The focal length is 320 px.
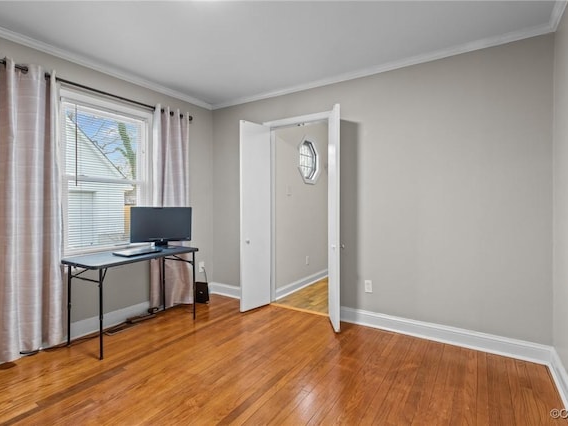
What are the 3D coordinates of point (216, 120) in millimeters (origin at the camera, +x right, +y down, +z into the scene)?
(-919, -1265, 4415)

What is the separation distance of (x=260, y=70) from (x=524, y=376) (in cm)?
340

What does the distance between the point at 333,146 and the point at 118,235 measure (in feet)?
7.96

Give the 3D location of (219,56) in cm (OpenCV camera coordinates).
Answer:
(-59, -144, 296)

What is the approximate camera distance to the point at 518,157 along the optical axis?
2481mm

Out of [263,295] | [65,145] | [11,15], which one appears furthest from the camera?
[263,295]

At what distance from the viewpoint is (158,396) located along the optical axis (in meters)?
2.09

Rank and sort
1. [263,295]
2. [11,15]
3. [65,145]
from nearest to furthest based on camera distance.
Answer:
1. [11,15]
2. [65,145]
3. [263,295]

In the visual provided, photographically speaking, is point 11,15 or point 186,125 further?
point 186,125

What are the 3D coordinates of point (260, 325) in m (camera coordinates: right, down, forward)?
(-0.24, 1.14, 3.27)

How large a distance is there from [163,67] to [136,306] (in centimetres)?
250

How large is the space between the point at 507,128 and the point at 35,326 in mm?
4110

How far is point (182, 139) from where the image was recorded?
3.91 m

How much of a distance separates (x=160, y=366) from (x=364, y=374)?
1.53 meters

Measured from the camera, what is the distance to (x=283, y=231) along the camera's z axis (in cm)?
430

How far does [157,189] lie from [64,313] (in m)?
1.48

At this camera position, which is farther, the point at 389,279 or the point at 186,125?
the point at 186,125

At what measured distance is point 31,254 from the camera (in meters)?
2.61

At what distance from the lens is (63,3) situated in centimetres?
220

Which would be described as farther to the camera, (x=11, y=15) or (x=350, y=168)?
(x=350, y=168)

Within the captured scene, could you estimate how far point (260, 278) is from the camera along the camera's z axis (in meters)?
3.82

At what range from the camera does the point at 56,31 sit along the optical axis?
2.55 meters

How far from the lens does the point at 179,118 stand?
3.85 m
